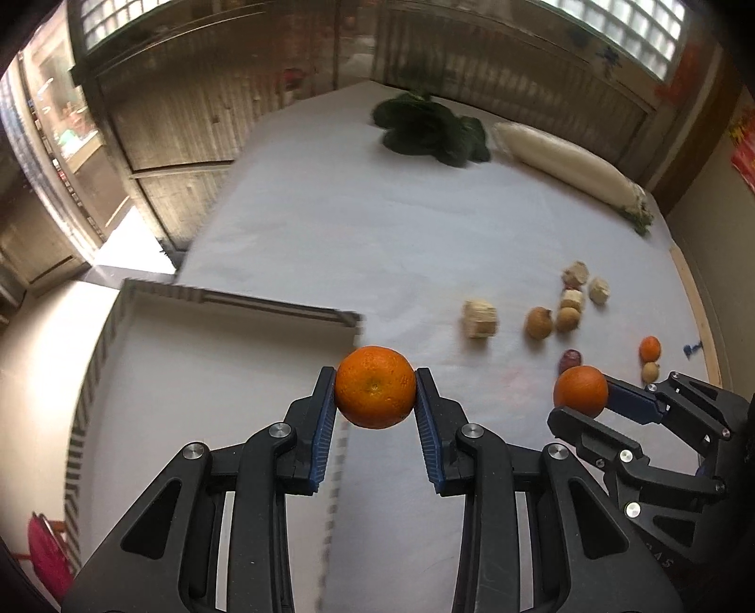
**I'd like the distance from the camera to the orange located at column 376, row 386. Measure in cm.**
10.7

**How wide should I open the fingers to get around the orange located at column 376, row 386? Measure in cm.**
3.2

